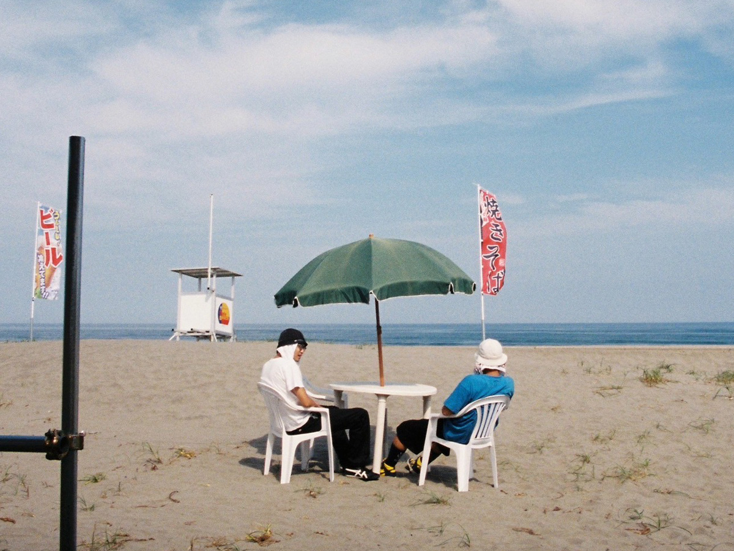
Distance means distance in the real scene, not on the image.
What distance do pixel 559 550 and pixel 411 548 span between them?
881 mm

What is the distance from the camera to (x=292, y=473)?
627 cm

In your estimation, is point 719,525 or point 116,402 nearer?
point 719,525

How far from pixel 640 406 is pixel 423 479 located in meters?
4.59

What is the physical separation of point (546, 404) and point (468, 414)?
4.38 m

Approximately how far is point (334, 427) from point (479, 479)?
4.46 feet

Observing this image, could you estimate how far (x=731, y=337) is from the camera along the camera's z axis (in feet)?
191

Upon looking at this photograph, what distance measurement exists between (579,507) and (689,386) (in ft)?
20.3

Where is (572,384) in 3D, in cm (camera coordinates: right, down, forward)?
(314, 167, 1080)

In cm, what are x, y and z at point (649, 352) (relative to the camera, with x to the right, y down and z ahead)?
(798, 217, 1988)

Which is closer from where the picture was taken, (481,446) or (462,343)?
(481,446)

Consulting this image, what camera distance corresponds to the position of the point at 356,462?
6051mm

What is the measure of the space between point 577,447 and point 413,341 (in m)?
41.9

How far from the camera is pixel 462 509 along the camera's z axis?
201 inches

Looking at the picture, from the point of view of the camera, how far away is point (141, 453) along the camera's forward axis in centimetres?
683

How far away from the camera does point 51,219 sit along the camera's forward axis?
18.4 metres

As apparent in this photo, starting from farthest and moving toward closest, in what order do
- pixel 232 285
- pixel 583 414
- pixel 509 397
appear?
pixel 232 285 > pixel 583 414 > pixel 509 397

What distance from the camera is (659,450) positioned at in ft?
23.1

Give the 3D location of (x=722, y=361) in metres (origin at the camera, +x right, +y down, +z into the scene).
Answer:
(7.59, 1.83, 15.04)

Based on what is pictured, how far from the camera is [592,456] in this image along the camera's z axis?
6.88 metres

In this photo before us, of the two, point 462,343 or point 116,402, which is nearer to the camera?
point 116,402

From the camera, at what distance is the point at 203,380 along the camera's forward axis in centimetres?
1085

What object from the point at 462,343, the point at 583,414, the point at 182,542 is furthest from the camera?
the point at 462,343
